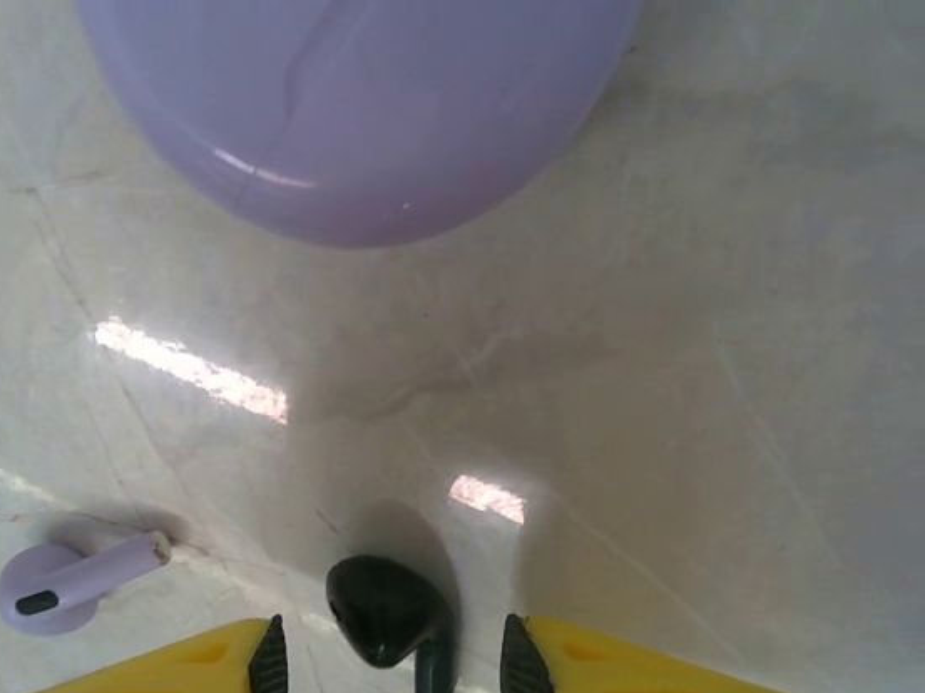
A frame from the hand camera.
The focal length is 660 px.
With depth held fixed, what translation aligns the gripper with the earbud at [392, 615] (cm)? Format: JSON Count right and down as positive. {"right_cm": 0.0, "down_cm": -0.7}
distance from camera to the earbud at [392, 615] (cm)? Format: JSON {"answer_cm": 9.0}
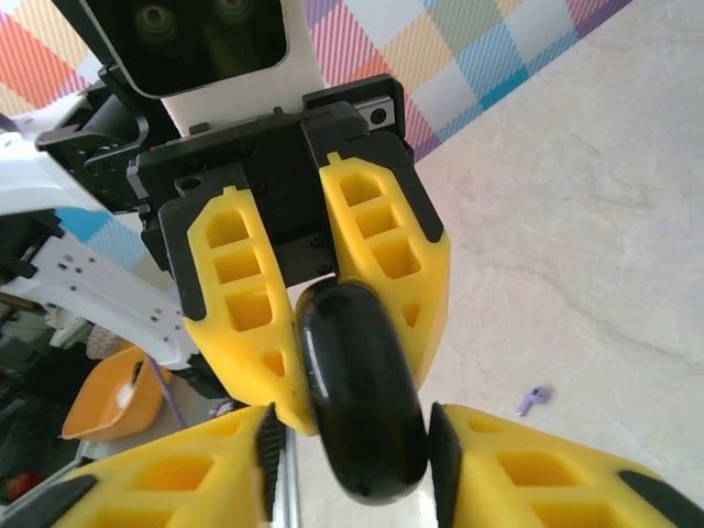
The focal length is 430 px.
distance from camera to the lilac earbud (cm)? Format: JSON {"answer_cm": 37.3}
